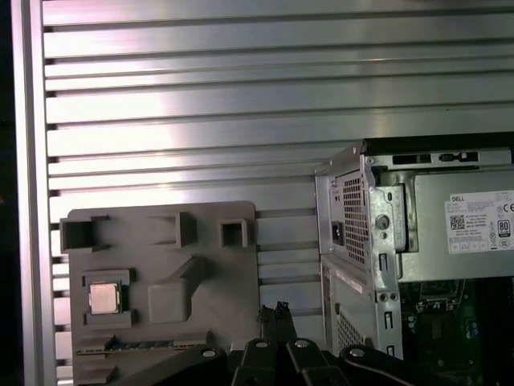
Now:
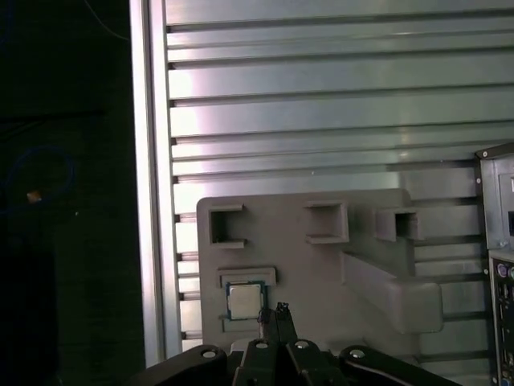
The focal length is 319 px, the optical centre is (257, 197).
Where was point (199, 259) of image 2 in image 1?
[69, 262]
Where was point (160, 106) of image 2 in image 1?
[38, 130]
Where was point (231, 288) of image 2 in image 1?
[92, 287]
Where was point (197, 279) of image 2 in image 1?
[68, 279]
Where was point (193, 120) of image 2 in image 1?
[66, 141]
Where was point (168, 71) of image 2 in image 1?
[46, 98]
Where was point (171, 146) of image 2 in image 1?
[48, 164]
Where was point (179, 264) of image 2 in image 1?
[54, 266]
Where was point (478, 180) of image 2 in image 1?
[315, 194]
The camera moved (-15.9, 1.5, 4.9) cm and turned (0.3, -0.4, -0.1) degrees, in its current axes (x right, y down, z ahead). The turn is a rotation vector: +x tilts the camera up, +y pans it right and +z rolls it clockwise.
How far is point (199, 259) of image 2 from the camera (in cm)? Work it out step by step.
In image 1: (69, 262)
Lens distortion: small
Corrected for the turn = (69, 262) rotated by (-0.3, 0.4, 0.1) degrees = (72, 263)
Parallax in x = 72 − 199 = -127 px
Pixels from centre = 72 − 257 = -185 px
Depth = (focal length × move right − pixels from centre × move ahead) / parallax = (319 × (-15.9) − (-185) × 4.9) / (-127) = (-5072.1 − (-906.5)) / (-127) = -4165.6 / (-127) = 32.8 cm
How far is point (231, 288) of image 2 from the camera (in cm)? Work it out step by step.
In image 1: (92, 287)
Lens distortion: small
Corrected for the turn = (92, 287) rotated by (-0.3, 0.4, 0.1) degrees = (94, 288)
Parallax in x = 94 − 231 = -137 px
Pixels from centre = 94 − 257 = -163 px
Depth = (focal length × move right − pixels from centre × move ahead) / parallax = (319 × (-15.9) − (-163) × 4.9) / (-137) = (-5072.1 − (-798.7)) / (-137) = -4273.4 / (-137) = 31.2 cm
